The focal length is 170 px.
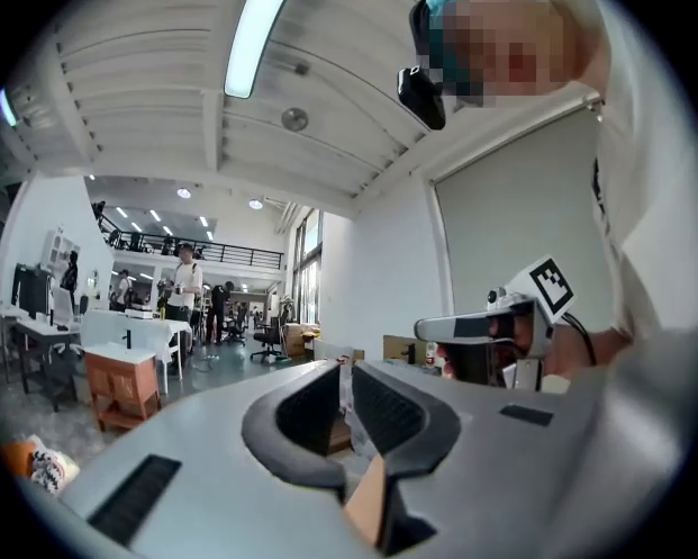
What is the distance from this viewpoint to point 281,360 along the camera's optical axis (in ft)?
9.614

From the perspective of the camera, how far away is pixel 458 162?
1.340 metres

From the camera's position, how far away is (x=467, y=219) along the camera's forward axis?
1.341 meters

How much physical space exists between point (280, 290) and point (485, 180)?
5649 mm

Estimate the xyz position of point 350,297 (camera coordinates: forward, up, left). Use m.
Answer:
(2.493, -0.267, -0.017)

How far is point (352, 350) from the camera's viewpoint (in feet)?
7.057

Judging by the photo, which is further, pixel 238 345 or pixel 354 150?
pixel 238 345

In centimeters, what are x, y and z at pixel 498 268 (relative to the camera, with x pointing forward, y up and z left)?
(110.0, 8.5, -119.0)

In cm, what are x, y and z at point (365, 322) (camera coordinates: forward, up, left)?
(212.9, -54.7, -21.6)

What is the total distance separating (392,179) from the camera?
1.836 m

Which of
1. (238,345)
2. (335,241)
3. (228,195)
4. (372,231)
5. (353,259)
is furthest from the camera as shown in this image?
(228,195)

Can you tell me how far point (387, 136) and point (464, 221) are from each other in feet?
3.793

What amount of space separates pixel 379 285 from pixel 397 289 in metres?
0.287

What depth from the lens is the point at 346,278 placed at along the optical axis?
2.631 m

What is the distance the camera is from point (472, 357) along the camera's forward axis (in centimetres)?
14.9

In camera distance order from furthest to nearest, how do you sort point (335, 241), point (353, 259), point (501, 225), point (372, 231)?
point (335, 241)
point (353, 259)
point (372, 231)
point (501, 225)

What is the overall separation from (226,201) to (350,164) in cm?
580.1

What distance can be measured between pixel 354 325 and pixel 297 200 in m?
1.874

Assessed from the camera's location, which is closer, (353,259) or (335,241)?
(353,259)

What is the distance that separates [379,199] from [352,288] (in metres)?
1.297

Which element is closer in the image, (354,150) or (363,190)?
(354,150)

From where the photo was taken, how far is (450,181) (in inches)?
58.21

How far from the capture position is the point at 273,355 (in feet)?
10.565
